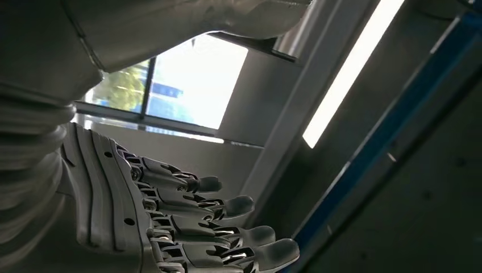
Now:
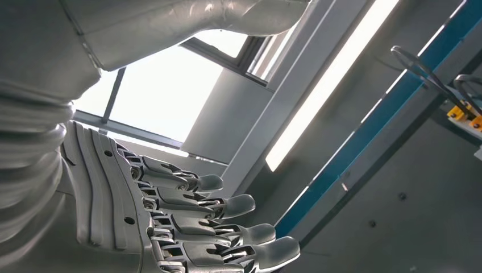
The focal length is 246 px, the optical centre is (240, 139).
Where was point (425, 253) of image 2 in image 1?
out of view
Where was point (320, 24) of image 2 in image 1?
out of view
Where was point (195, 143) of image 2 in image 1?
[228, 128]
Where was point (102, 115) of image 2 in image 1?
[139, 111]
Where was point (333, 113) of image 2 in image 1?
[371, 81]
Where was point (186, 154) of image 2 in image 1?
[221, 141]
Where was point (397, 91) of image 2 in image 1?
[449, 43]
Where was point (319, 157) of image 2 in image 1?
[359, 129]
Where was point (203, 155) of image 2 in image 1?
[238, 140]
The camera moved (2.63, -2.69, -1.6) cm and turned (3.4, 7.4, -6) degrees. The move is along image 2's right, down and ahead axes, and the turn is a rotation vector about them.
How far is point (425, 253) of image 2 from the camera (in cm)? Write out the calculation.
Same point in image 1: out of view, so can't triangulate
Depth ≈ 175.1 cm
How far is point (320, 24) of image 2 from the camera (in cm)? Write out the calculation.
Same point in image 1: out of view, so can't triangulate
Depth ≈ 233.7 cm
